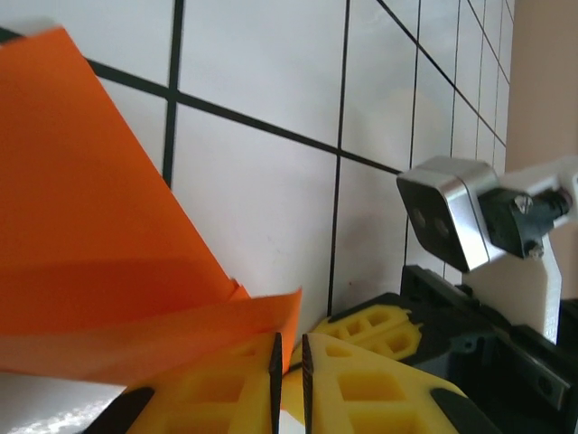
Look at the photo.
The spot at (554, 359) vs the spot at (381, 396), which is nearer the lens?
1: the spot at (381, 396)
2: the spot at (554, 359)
1
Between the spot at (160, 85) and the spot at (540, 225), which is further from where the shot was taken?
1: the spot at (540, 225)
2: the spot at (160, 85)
1
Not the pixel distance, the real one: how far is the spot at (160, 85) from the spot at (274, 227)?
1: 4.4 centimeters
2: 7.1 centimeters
2
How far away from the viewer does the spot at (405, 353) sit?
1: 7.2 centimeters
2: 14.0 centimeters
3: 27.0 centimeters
2
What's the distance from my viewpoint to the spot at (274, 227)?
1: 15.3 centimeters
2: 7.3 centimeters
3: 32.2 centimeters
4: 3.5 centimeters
1
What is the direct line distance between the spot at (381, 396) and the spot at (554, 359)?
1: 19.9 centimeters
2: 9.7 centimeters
2
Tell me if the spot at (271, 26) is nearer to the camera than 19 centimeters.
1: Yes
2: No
1
